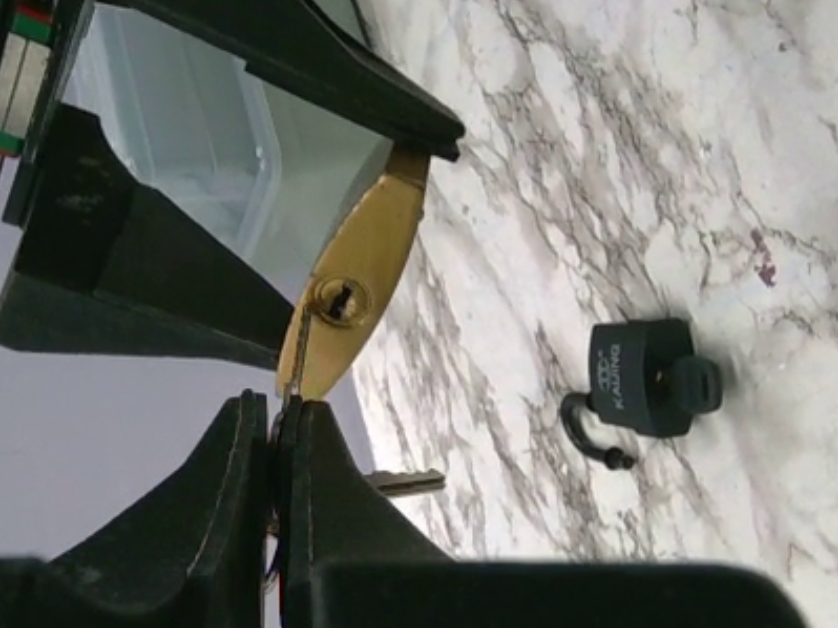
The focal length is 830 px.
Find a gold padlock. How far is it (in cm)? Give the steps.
Position in the image: (355, 271)
Edges: (320, 259), (392, 294)
Size in pixels = √((392 - 320)² + (294 - 259)²) = 80 px
Actual size ≈ 1.6 cm
Distance from the camera = focal length × actual size / size in pixels = 830 × 1.6 / 80 = 16.6 cm
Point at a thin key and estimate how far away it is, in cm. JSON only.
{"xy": [299, 360], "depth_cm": 17.1}
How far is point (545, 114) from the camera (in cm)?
47.1
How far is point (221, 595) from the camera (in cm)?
7.2
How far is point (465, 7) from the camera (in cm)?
52.9
